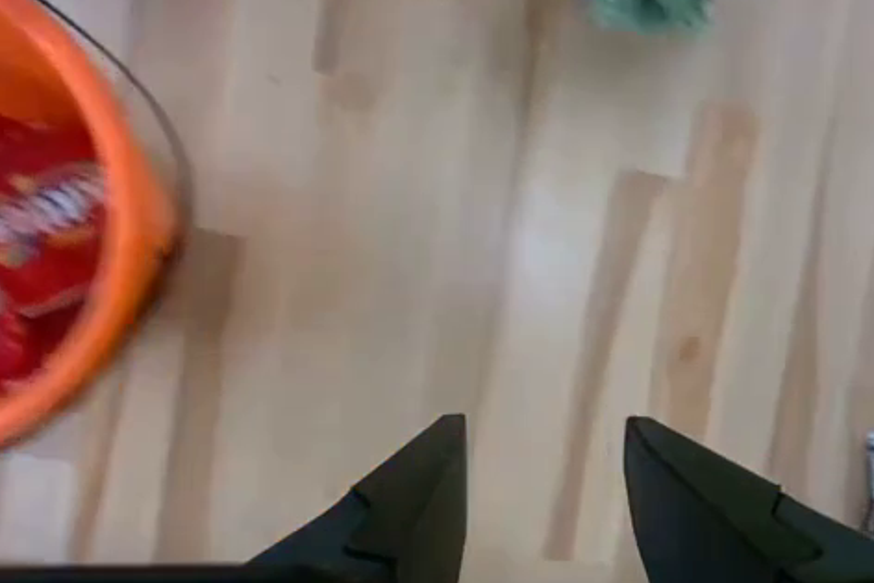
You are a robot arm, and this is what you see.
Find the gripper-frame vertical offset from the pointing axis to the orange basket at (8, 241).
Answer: up: 9 millimetres
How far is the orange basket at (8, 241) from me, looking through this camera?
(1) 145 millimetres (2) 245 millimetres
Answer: (2)
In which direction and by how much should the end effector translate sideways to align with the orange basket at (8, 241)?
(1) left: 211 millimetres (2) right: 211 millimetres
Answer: (1)
